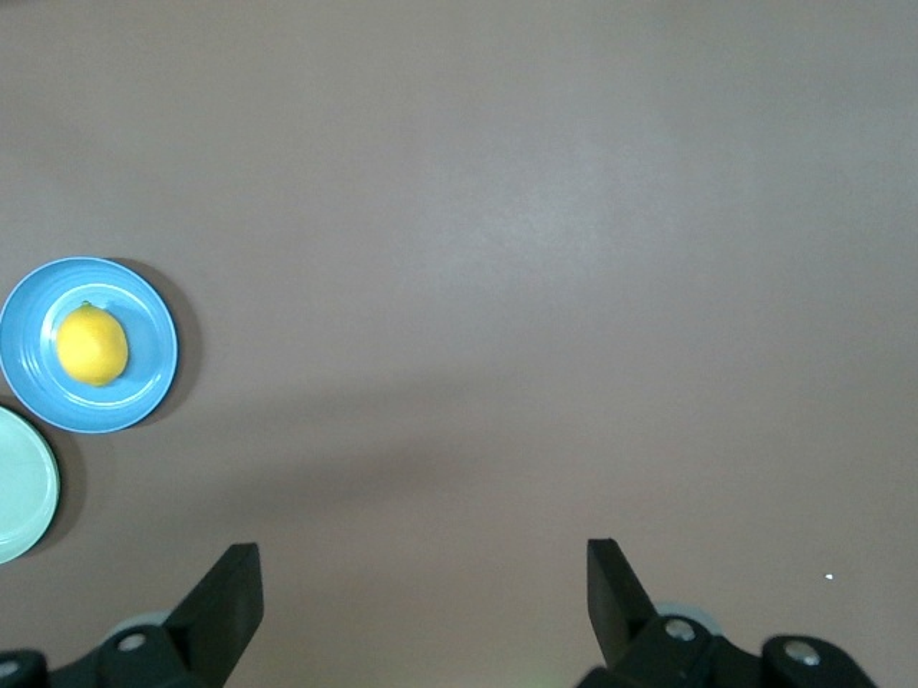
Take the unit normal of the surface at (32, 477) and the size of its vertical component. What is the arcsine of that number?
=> 85°
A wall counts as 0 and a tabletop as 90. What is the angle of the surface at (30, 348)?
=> 71°
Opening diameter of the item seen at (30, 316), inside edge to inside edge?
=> 18cm
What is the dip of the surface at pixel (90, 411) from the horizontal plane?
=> 19°
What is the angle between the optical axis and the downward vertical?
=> 6°
